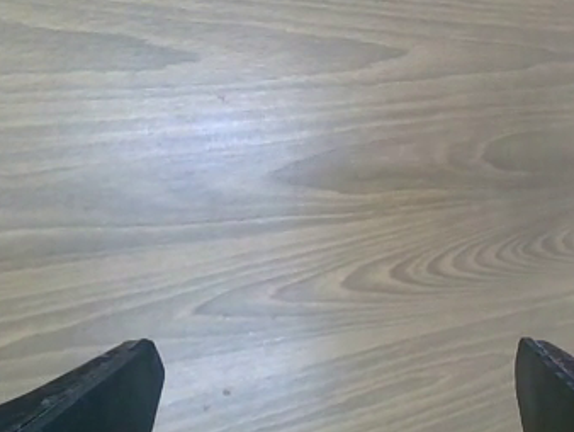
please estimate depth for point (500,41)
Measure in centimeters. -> 45.3 cm
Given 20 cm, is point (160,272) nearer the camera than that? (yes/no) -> No
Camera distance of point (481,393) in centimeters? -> 44.2 cm
